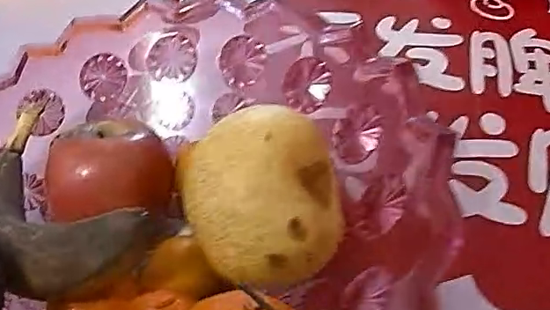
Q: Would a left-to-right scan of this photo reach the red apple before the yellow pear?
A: yes
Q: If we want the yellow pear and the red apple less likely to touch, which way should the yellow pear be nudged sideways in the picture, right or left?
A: right
